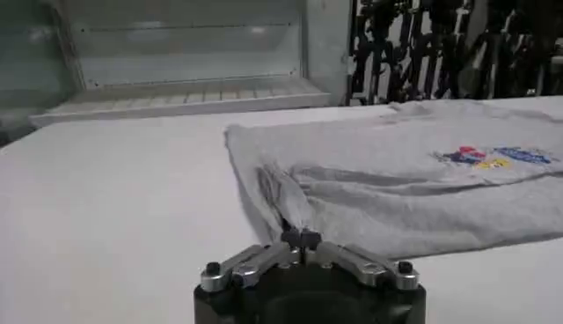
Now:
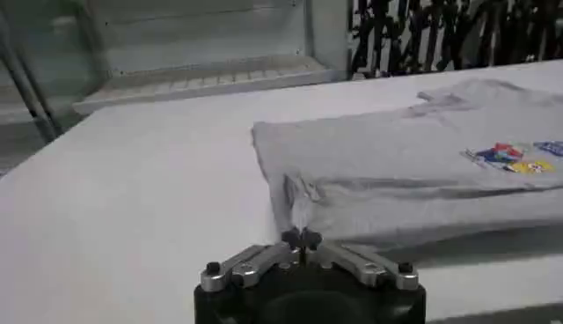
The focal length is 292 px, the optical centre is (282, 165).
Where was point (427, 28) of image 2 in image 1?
[427, 56]
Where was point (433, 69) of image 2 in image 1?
[431, 98]
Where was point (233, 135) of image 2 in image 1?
[213, 167]
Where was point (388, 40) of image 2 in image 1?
[387, 66]
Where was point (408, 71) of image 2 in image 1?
[406, 98]
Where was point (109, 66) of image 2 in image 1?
[83, 76]
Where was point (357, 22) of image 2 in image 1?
[356, 45]
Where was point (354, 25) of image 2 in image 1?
[355, 48]
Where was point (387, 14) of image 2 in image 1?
[387, 39]
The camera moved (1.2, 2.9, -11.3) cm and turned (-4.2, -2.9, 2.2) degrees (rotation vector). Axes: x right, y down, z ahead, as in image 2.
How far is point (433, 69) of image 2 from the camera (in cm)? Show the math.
In image 1: (431, 98)
Lens distortion: small
Without the rotation = (431, 98) rotated by (4.2, 2.9, -2.2) degrees = (450, 67)
Disparity in x = 450 - 433 = 17 px
Pixels from centre = 450 - 282 = 168 px
Depth = (focal length × move right - pixels from centre × move ahead) / disparity = (292 × 1.2 - 168 × (-11.3)) / 17 = (350.4 - (-1898.4)) / 17 = 2248.8 / 17 = 132.3 cm
